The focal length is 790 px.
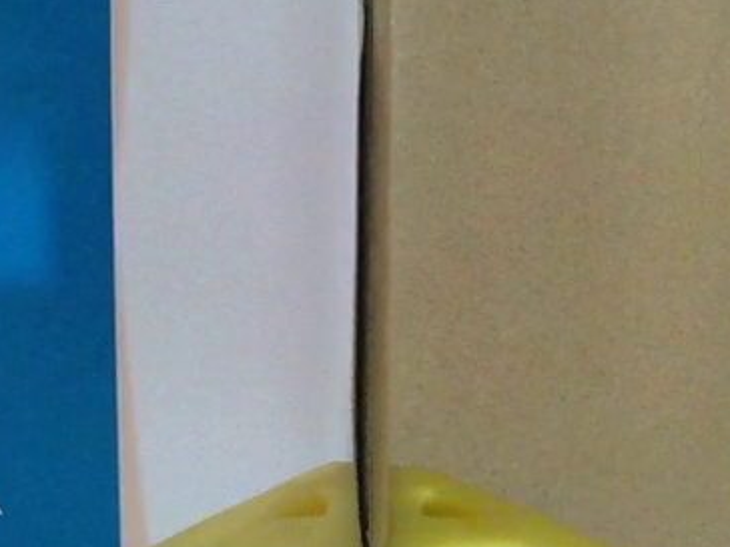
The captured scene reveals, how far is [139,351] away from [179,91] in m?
0.139

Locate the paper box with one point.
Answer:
(666, 197)

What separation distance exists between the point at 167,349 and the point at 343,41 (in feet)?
0.638

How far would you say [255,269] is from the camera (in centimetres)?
44.3

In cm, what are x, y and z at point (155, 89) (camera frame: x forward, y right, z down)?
(38.9, -10.5, -9.2)

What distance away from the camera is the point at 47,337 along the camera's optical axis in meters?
0.398

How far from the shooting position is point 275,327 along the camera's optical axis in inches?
18.04

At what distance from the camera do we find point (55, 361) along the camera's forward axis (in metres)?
0.403

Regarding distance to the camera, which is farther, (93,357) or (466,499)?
(93,357)

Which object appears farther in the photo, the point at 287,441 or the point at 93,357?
the point at 287,441

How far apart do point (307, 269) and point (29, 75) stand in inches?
7.14

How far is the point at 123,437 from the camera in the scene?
1.417ft

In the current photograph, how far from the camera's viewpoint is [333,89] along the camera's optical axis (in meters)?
0.435

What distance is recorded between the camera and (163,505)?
45.5cm

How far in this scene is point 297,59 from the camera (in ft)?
1.378

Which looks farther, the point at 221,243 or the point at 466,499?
the point at 221,243

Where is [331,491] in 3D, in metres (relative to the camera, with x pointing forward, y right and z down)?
(0.085, -0.004, 0.023)

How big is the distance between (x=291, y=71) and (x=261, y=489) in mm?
248
